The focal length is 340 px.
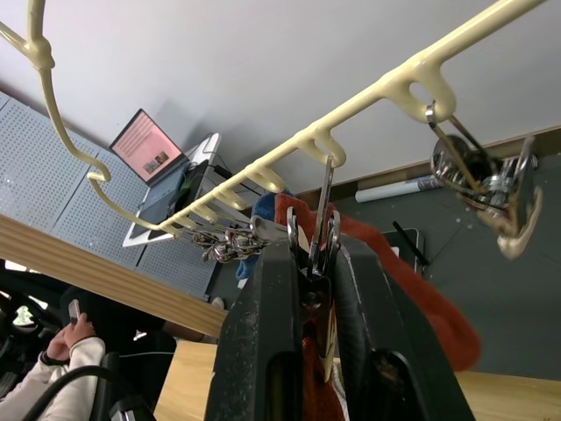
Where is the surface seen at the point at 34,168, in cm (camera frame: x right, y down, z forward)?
(-102.3, -16.4, 140.5)

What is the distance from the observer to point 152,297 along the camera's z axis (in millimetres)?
509

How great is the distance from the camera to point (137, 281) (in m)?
0.495

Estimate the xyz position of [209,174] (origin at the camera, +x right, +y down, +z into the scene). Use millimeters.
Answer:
(-224, -107, 1075)

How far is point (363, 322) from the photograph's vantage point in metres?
0.063

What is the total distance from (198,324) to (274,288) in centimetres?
52.5

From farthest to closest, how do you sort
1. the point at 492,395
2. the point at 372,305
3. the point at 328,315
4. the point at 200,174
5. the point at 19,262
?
the point at 200,174
the point at 19,262
the point at 492,395
the point at 328,315
the point at 372,305

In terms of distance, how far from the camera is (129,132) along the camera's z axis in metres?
1.269

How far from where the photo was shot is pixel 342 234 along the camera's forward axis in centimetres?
9.6

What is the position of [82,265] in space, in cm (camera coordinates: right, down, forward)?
(-26.6, 7.7, 45.5)

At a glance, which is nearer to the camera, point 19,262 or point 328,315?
point 328,315

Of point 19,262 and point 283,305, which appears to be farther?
point 19,262

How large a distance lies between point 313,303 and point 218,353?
0.114 feet

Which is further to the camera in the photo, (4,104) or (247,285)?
(4,104)

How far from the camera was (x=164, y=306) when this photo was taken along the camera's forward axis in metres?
0.521

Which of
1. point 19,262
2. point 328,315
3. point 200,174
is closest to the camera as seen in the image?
point 328,315

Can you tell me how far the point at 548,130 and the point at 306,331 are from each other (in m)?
1.140

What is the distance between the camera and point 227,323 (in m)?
0.069

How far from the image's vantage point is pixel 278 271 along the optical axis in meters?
0.076

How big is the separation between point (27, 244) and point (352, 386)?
489mm

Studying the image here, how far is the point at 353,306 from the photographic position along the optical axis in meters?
0.069

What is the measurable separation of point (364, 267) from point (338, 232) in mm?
20

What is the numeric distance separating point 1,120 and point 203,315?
1.380 meters
